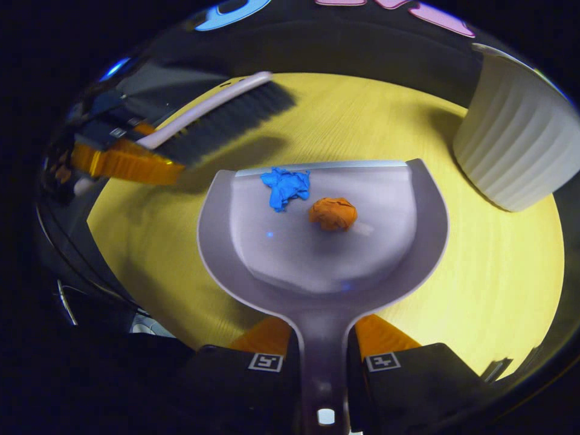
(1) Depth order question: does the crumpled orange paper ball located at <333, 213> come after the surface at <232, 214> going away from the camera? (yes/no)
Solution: no
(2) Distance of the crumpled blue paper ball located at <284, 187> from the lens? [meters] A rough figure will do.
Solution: About 0.17 m.
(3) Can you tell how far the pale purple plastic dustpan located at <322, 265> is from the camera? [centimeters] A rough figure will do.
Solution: Somewhere near 14 cm.
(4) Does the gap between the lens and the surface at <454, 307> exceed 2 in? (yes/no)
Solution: yes
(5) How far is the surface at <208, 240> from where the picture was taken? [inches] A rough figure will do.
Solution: It's roughly 6 in from the lens.
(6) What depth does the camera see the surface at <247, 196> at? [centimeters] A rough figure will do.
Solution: Roughly 18 cm.
